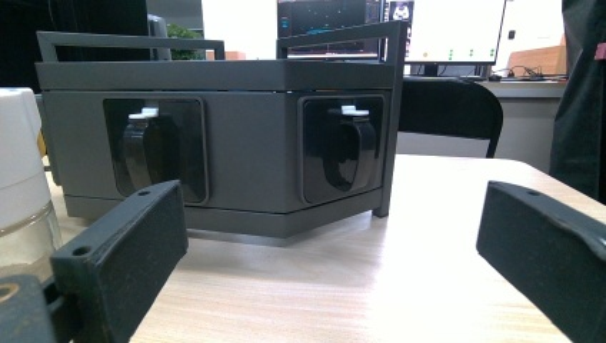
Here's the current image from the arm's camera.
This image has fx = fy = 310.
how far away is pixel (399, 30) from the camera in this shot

22.7 centimeters.

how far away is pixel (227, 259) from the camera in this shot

20.9 centimeters.

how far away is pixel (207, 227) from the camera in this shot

22.2 centimeters.

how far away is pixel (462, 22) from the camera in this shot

160.8 centimeters.

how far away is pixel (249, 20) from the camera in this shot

389.3 centimeters.

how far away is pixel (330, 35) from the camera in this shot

29.7 centimeters.

